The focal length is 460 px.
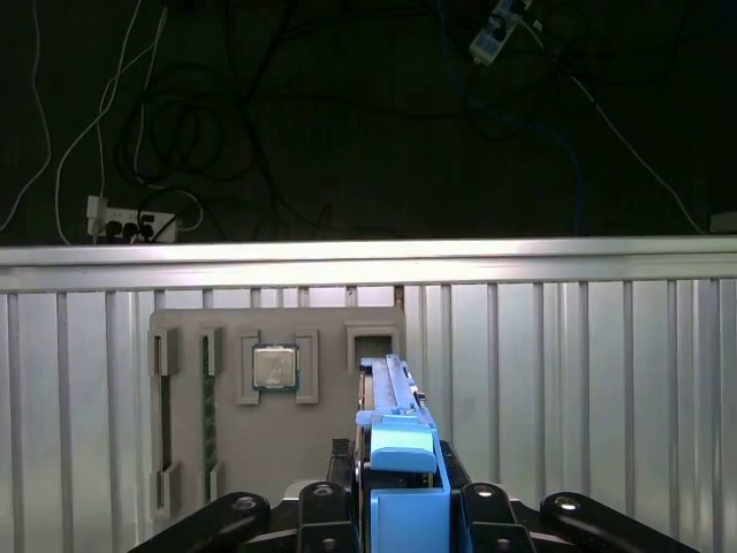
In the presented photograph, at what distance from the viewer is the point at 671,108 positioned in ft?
4.113

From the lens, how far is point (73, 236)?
3.898ft

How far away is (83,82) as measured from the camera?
3.914 feet

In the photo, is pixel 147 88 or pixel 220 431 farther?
pixel 147 88

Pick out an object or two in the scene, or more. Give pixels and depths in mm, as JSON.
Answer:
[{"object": "processor chip", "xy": [275, 368], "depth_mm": 358}, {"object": "grey parts tray", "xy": [230, 461], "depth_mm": 368}, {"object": "ribbed metal table", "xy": [575, 391], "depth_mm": 391}]

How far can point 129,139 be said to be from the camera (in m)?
1.195

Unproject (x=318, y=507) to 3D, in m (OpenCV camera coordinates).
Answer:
(-0.011, 0.051, 0.103)

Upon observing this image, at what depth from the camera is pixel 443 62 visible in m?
1.222

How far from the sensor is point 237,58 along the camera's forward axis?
1.200 metres

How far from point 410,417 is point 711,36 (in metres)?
1.624

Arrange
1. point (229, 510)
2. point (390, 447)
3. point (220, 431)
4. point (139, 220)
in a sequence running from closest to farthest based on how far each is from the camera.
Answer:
point (229, 510) → point (390, 447) → point (220, 431) → point (139, 220)

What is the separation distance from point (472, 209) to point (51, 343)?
1052mm

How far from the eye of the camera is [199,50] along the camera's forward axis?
47.13 inches

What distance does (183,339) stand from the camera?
14.33 inches

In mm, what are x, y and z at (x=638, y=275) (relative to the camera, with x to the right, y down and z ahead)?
(234, -6, 392)

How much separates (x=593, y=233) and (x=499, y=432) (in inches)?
40.92

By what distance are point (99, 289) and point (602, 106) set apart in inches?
52.13

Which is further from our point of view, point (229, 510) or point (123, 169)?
point (123, 169)
